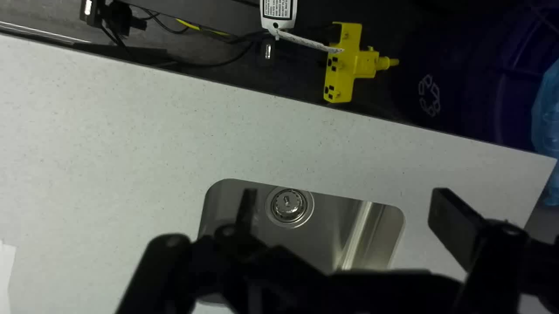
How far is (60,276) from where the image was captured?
0.564 m

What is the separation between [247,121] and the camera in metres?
0.519

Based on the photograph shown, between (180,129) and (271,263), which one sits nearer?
(271,263)

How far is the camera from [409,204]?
601mm

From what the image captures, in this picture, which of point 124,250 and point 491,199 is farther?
point 491,199

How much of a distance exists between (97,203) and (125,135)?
12.9cm

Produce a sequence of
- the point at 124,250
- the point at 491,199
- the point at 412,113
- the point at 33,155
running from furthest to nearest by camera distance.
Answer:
the point at 412,113, the point at 491,199, the point at 124,250, the point at 33,155

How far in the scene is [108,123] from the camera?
1.624 ft

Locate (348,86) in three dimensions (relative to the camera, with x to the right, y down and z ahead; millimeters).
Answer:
(97, -103, 462)

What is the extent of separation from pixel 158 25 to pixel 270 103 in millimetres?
965

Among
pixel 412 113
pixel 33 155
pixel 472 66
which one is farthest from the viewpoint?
pixel 412 113

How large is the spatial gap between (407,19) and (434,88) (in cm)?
43.8

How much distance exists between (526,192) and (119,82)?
755 mm

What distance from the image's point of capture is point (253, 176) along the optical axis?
21.60 inches

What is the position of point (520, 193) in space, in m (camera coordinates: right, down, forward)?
(0.466, 0.071, 0.622)

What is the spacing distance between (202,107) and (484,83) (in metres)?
0.717

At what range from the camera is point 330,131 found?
0.539 meters

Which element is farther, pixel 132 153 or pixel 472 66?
pixel 472 66

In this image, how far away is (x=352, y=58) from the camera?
1.468ft

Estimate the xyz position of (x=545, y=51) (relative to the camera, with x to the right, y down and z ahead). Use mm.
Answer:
(598, -241, 725)

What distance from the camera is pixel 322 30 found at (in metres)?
0.449

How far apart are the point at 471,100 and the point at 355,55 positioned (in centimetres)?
57.8

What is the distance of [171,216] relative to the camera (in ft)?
1.819
